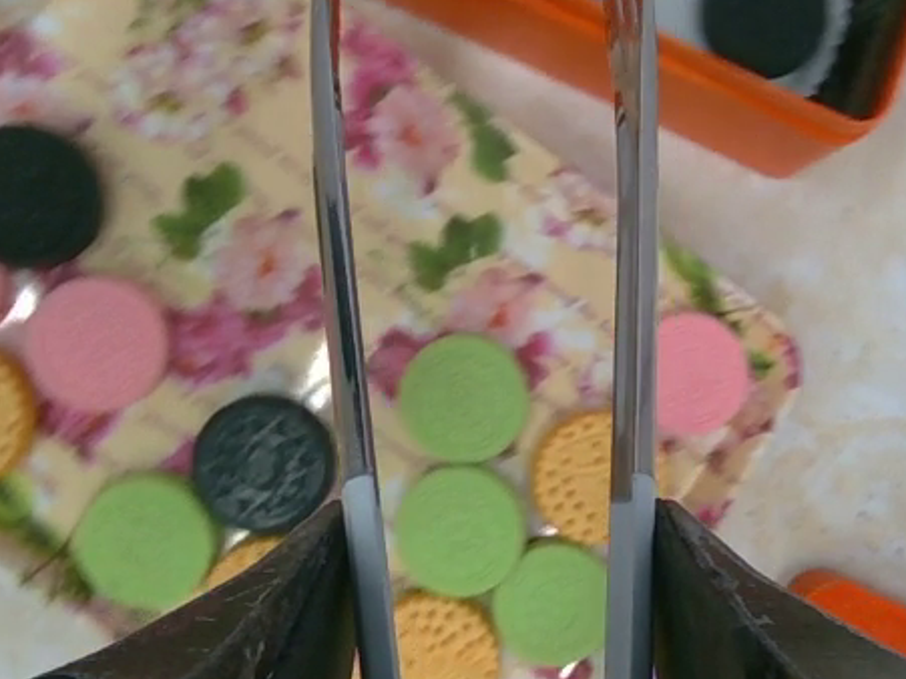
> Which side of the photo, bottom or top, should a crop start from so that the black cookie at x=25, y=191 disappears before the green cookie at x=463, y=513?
Top
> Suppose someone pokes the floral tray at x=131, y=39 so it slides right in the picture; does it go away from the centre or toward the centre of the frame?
Toward the centre
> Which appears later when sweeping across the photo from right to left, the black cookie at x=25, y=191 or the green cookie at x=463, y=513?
The black cookie
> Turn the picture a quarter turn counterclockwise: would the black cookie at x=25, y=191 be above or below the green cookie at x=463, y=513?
Below
